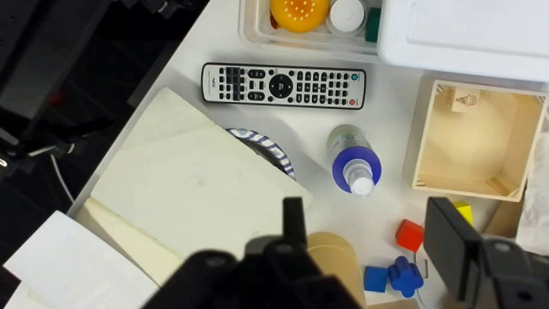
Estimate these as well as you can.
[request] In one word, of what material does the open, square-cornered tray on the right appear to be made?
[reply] Wood
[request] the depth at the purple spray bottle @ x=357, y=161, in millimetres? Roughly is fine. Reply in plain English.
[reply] It's roughly 454 mm from the lens.
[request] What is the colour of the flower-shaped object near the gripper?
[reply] The flower-shaped object is blue.
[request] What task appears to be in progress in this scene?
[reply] A gripper appears to be positioned over a cluttered table, possibly to pick up or sort objects.
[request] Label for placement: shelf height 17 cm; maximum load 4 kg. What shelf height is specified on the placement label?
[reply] The specified shelf height is 17 cm.
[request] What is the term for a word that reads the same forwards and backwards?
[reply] Such a word is called a palindrome.
